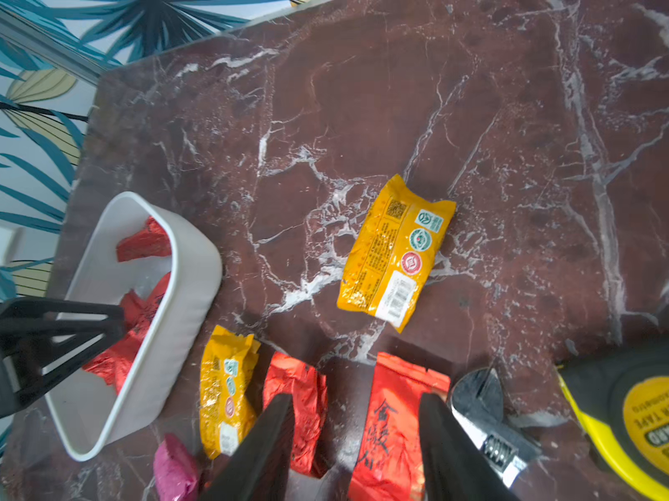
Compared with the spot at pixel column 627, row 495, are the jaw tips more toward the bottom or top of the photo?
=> Top.
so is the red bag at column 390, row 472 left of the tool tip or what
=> No.
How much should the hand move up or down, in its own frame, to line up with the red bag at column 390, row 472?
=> Down by 14.0cm.
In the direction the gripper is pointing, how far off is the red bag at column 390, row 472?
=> 5.2cm.
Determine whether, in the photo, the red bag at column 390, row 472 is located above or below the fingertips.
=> Below.
